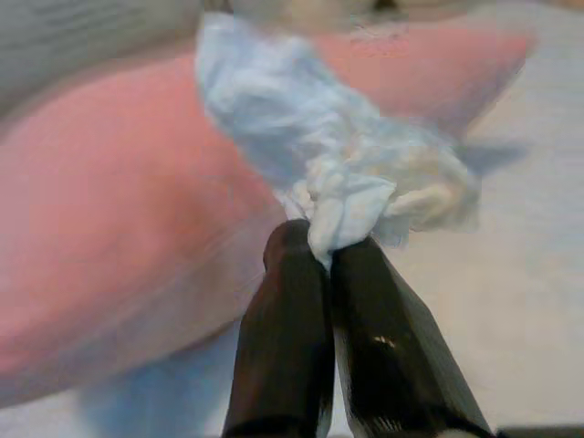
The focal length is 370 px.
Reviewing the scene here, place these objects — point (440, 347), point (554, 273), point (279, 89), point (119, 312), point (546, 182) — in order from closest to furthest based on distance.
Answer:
point (440, 347) < point (279, 89) < point (119, 312) < point (554, 273) < point (546, 182)

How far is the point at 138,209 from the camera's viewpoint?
15.5cm

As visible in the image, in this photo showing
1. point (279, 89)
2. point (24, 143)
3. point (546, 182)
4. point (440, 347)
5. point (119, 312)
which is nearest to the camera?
point (440, 347)

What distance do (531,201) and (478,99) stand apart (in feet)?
0.290

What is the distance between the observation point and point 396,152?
3.85 inches

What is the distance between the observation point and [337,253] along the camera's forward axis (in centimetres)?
7.5

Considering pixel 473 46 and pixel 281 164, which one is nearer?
pixel 281 164

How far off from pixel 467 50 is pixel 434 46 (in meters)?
0.026

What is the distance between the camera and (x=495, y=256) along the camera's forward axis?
0.248 m

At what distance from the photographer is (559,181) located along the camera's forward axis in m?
0.301

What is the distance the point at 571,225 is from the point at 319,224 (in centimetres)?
26.3

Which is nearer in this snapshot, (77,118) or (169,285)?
(169,285)

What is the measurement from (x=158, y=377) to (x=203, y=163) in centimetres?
12.9

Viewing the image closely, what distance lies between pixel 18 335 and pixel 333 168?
118 millimetres

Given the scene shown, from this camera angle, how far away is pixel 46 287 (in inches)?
5.17

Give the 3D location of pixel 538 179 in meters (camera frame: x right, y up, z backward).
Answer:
(0.204, 0.029, -0.307)

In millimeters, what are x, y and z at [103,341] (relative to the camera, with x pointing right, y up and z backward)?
(-74, -50, -145)

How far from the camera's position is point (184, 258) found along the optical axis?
163 millimetres

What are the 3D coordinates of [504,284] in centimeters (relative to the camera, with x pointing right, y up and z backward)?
(13.2, -4.4, -23.1)

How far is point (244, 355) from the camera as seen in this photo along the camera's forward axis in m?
0.062

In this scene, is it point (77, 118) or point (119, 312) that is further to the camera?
point (77, 118)

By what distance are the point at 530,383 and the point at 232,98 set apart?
19.5cm

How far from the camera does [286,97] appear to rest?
0.322 ft
